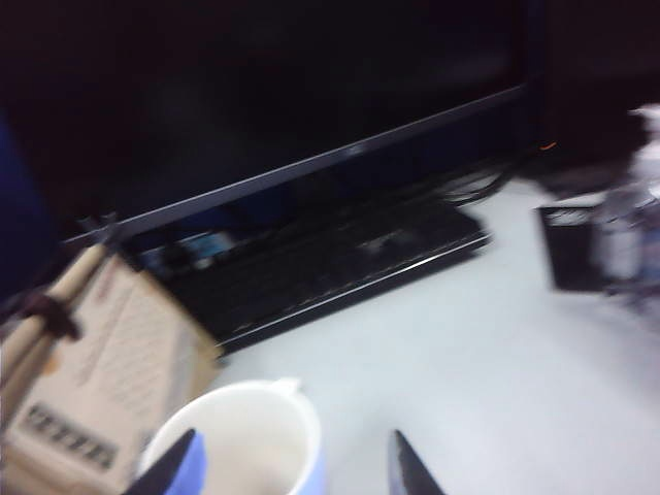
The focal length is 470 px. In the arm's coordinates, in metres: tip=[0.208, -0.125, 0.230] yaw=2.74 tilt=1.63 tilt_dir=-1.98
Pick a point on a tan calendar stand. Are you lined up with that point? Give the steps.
Tan calendar stand: pixel (102, 381)
Spot straight below the gripper: below the picture
Error right in the picture ≈ -0.169 m
Error up in the picture ≈ 0.167 m
Picture right, in the arm's axes = (cos(yaw), sin(yaw)) = (cos(2.74), sin(2.74)) = (-0.920, 0.391)
Picture up, in the arm's axes = (-sin(yaw), cos(yaw)) = (-0.391, -0.920)
Move = error right × picture right + error up × picture up = -0.169 × (-0.920, 0.391) + 0.167 × (-0.391, -0.920) = (0.090, -0.220) m
Target = tip + move = (0.208, -0.125) + (0.090, -0.220) = (0.298, -0.345) m
Length of the move = √(0.090² + (-0.220)²) = 0.238 m
Lined up (within 0.02 m)? 0.238 ≥ 0.02, so no
